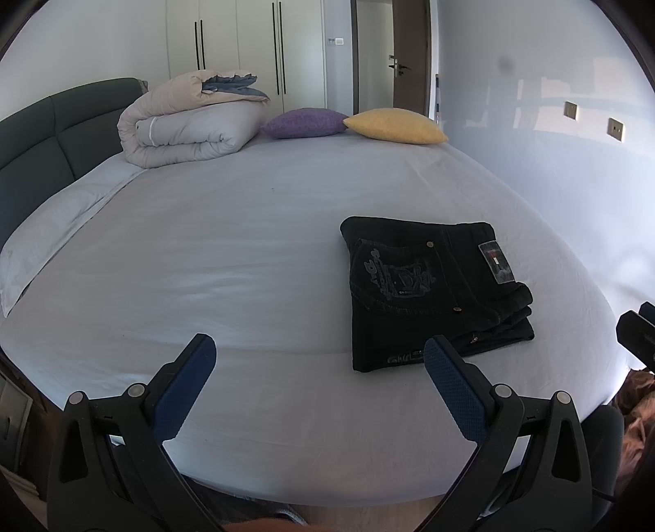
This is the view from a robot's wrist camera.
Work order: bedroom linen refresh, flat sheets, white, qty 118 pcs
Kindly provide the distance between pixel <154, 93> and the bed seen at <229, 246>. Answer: 104.2 centimetres
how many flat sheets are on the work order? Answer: 118 pcs
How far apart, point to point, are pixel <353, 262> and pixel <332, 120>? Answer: 101.8 centimetres
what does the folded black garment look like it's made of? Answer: Denim
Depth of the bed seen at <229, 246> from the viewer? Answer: 45.9 centimetres
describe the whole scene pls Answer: A bedroom seen from above the foot of a bed, with two dark gripper jaws in the foreground. The bed has a white sheet, folded black pants, a rolled quilt, and a purple and a yellow pillow. Behind it are pale wardrobe doors and a partly open brown door.
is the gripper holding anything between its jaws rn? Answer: No, nothing's gripped.
